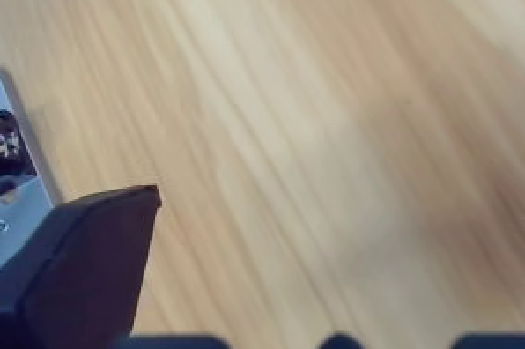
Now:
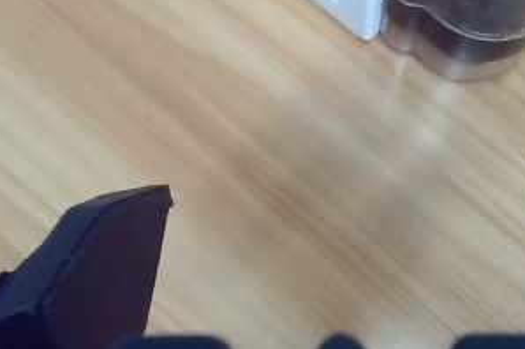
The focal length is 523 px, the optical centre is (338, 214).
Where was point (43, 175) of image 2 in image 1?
[277, 131]
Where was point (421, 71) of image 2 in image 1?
out of view
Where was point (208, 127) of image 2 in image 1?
[477, 133]
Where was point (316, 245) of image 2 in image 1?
out of view
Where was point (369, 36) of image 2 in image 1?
out of view
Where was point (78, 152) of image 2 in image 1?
[322, 117]
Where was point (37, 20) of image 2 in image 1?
out of view
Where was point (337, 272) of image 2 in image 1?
out of view
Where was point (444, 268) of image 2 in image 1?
out of view
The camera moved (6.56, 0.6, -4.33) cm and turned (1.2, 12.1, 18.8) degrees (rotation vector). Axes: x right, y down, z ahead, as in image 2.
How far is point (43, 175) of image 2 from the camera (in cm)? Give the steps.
Same point in image 1: (277, 131)
Lens distortion: small
Corrected for the turn = (277, 131) rotated by (-1.2, -12.1, -18.8) degrees = (139, 182)
Parallax in x = 139 - 43 = 96 px
Pixels from centre = 139 - 338 = -199 px
Depth = (focal length * move right - pixels from centre * move ahead) / parallax = (523 * 6.56 - (-199) * (-4.33)) / 96 = (3430.88 - 861.67) / 96 = 2569.21 / 96 = 26.8 cm
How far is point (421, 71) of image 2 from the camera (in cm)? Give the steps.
Same point in image 1: out of view, so can't triangulate
Estimated depth ~ 27.6 cm
